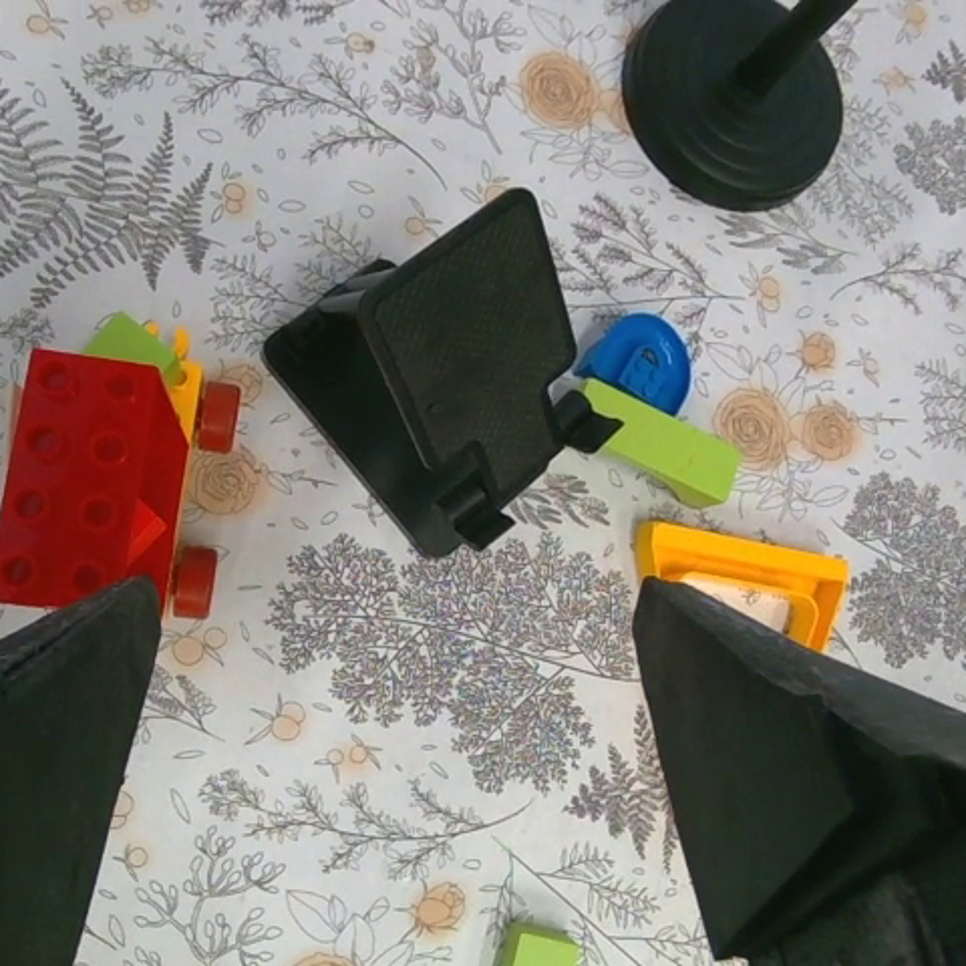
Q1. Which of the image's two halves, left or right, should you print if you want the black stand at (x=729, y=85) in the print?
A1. Right

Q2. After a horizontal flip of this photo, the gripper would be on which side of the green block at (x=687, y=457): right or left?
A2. Right

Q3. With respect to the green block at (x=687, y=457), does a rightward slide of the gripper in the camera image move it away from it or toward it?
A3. Toward it

